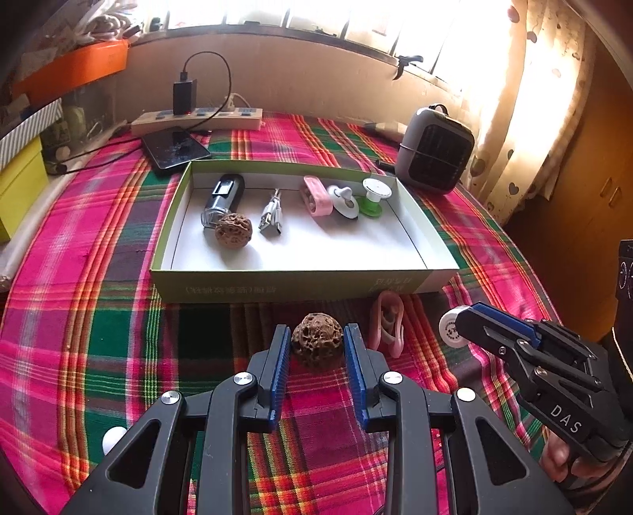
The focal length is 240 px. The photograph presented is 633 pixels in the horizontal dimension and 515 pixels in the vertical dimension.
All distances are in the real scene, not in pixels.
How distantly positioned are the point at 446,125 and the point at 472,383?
335mm

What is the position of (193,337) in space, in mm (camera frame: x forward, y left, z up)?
(141, 80, -45)

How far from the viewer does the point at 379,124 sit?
1.620 ft

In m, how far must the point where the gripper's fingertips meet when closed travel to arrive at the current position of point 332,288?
0.046

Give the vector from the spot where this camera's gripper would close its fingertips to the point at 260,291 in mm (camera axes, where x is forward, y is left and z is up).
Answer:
(26, 36, 20)

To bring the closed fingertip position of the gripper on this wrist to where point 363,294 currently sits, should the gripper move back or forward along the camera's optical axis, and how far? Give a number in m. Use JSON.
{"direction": "forward", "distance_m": 0.055}

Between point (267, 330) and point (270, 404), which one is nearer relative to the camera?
point (270, 404)

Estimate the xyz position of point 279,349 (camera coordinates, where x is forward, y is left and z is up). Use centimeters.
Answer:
(9.9, 1.6, -3.4)

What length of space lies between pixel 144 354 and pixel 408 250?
257 mm

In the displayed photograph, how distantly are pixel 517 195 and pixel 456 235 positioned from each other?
738 millimetres

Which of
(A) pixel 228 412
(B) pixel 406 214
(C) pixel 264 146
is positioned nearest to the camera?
(A) pixel 228 412

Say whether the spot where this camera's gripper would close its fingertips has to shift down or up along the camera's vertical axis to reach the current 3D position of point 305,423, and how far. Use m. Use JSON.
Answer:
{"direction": "down", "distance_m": 0.057}

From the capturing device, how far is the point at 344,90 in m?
0.488

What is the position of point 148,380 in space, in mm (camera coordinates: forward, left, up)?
(114, 105, -69)

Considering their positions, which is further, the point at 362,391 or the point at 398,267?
the point at 398,267

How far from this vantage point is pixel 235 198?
0.692 feet

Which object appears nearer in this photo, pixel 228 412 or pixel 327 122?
pixel 228 412

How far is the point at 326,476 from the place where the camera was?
10.4 cm

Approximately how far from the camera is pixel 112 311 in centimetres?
13.2

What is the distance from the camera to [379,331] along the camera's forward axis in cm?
16.2

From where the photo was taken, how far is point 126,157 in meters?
0.255

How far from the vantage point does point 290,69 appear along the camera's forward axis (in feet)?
1.393

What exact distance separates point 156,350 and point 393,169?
0.409 metres

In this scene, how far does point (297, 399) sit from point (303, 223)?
159 millimetres

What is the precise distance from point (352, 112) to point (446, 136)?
34.4 centimetres

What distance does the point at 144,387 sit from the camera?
0.110m

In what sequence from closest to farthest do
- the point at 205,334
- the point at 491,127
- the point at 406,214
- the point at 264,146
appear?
the point at 205,334, the point at 406,214, the point at 264,146, the point at 491,127
